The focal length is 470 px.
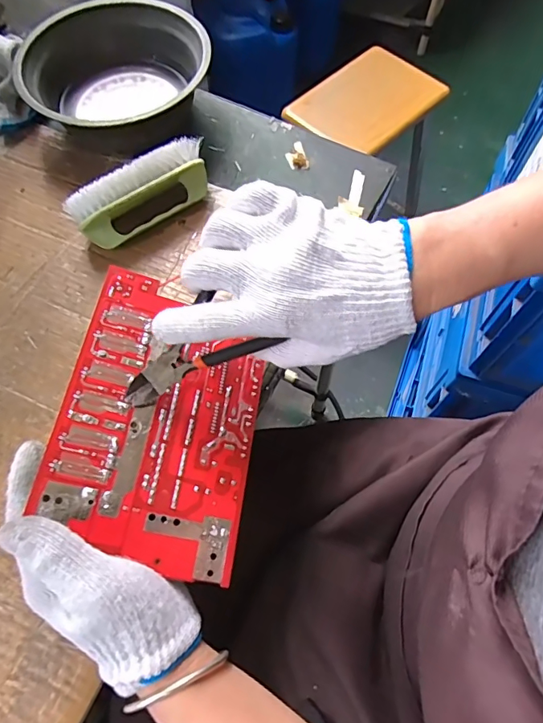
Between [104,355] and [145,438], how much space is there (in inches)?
2.50

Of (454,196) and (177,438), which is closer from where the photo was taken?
(177,438)

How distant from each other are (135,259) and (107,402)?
0.586 ft

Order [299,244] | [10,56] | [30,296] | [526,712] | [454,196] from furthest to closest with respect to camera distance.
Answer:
[454,196], [10,56], [30,296], [299,244], [526,712]

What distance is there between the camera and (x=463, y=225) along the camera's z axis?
0.27 meters

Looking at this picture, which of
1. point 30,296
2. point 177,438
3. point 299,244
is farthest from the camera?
point 30,296

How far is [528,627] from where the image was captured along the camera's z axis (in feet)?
0.64

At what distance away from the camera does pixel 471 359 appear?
593mm

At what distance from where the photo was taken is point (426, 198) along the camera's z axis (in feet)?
4.82

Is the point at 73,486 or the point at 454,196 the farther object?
the point at 454,196

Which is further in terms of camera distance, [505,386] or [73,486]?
[505,386]

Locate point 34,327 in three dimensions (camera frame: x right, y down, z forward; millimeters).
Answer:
(-205, -29, 409)

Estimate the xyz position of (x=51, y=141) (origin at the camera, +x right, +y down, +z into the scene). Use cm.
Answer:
(-23.4, -23.3, 50.2)

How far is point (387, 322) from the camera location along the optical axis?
26.2 cm

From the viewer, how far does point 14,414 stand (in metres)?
0.38

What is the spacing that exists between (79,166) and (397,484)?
17.69 inches

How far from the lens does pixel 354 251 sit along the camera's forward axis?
0.26 m

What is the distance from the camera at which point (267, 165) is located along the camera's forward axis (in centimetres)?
49.6

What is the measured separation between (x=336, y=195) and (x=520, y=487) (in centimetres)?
34.7

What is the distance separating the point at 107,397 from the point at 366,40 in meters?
2.03

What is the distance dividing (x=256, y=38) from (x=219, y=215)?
1241 mm

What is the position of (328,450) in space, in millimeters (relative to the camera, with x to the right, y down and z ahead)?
(61, 95, 506)

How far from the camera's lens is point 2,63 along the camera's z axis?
479 mm
